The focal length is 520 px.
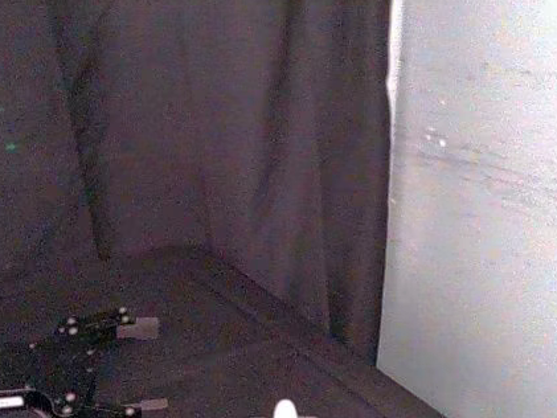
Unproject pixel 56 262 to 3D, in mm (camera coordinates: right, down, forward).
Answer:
(-357, 86, 812)

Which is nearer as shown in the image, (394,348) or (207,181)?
(207,181)

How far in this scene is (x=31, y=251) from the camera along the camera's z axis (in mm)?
785

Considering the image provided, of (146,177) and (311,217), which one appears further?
(311,217)

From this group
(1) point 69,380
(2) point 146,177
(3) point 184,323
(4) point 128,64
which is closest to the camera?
(1) point 69,380

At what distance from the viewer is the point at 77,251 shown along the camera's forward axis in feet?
2.710

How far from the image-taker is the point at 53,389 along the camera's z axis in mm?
352

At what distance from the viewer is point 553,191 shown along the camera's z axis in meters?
0.686

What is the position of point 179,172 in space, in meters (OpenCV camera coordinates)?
(-0.164, -0.059, 0.857)

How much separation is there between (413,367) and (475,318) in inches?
7.31

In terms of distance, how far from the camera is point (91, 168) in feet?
2.606

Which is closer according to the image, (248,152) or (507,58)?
(507,58)

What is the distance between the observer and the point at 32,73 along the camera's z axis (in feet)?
2.315

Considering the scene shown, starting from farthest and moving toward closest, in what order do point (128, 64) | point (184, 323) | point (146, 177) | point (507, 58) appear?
point (146, 177)
point (128, 64)
point (507, 58)
point (184, 323)

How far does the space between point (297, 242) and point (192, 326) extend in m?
0.334

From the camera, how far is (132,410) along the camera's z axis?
35.0cm

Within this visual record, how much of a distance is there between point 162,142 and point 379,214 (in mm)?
379

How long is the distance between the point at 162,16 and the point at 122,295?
40.9 cm

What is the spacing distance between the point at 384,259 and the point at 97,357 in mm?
642

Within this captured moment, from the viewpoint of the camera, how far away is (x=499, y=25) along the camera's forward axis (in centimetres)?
70.6

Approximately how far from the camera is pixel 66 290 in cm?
75.4

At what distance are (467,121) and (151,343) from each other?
536 millimetres

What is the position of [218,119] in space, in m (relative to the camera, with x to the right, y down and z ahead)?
(-0.097, -0.143, 0.845)
